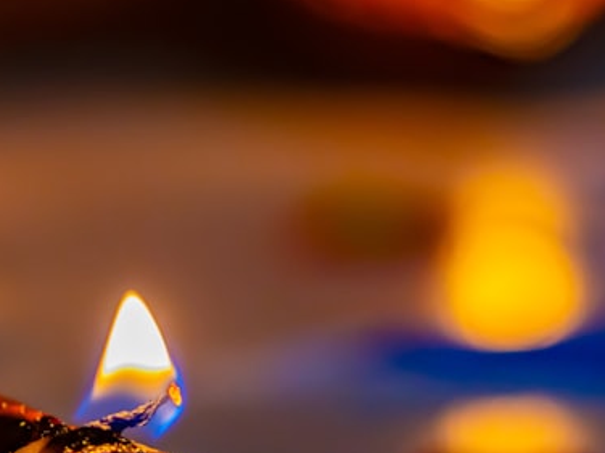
range to the burning wick at <134, 376>	12.8 inches
point <140, 359> depth (from camera)	12.8 inches
lens-to-point <7, 437> distance	12.6 inches
camera range to point <309, 432>	15.2 inches
camera-to-point <412, 387> distance	15.8 inches
